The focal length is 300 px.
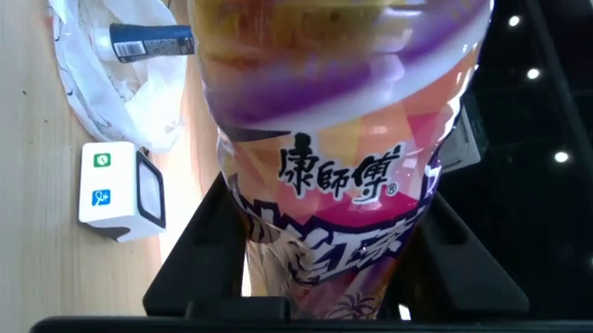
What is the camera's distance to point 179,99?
1.982 feet

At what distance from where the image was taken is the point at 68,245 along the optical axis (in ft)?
0.97

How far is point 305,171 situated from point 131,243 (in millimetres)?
495

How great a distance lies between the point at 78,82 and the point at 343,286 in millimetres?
369

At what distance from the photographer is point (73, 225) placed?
31.3cm

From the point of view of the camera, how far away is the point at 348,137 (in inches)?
2.42

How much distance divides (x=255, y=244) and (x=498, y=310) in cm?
6.1

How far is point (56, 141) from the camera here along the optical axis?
0.998 feet

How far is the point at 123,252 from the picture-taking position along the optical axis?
1.429 feet

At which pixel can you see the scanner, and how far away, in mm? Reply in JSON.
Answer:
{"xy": [121, 189], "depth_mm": 338}

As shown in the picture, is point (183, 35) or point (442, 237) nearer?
point (442, 237)

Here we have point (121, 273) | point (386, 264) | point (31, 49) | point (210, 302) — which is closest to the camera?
point (210, 302)

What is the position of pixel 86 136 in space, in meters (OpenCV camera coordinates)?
(-0.255, -0.036, 0.370)

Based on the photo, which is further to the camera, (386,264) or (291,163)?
(386,264)

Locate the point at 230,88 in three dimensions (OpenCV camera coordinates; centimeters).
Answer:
(-1.3, -1.6, 6.2)

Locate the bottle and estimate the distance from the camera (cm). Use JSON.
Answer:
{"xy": [334, 139], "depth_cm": 6.2}

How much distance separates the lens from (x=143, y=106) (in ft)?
1.78

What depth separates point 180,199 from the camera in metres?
0.70
